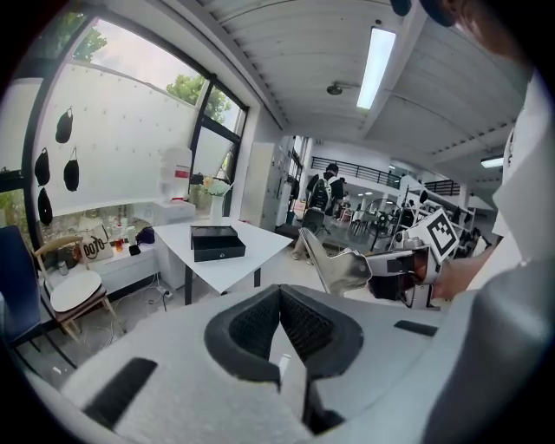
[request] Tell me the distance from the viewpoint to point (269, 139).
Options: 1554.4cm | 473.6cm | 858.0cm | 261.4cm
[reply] 261.4cm
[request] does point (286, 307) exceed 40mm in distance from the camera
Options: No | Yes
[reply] Yes
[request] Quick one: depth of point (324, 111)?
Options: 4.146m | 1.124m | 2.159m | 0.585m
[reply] 2.159m
